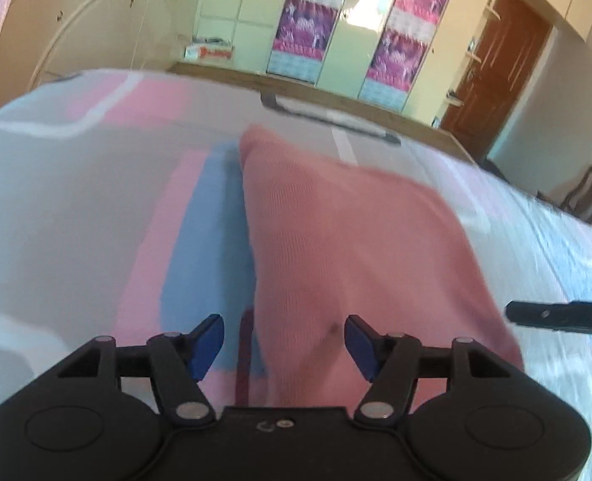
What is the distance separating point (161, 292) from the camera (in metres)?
0.207

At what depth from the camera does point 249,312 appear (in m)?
0.214

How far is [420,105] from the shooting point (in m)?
2.364

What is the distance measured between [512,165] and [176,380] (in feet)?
12.851

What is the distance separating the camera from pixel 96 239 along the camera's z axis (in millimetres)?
214

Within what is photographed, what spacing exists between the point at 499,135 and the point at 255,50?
2.925m

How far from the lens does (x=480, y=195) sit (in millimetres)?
504

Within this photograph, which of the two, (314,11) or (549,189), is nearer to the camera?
(314,11)

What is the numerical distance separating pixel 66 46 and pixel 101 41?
8.15 inches

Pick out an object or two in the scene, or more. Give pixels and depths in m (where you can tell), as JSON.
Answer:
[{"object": "bed sheet", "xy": [61, 197], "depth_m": 0.225}, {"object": "pink knitted garment", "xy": [343, 231]}, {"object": "brown door", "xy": [502, 71], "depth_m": 2.459}, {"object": "wooden bed rail", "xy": [333, 99], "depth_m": 1.762}, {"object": "chair", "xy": [590, 193]}]

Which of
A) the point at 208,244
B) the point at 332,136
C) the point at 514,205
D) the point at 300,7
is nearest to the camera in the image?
the point at 208,244

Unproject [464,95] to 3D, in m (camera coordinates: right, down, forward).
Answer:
(1.794, -1.542, 2.702)

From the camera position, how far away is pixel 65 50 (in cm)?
56.8

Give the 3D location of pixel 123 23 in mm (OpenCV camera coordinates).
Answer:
(-632, -814, 816)

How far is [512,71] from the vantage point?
8.005ft

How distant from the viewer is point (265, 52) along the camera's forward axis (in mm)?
2039

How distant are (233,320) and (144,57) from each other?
1450 millimetres

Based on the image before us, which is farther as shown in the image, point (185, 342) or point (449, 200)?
point (449, 200)
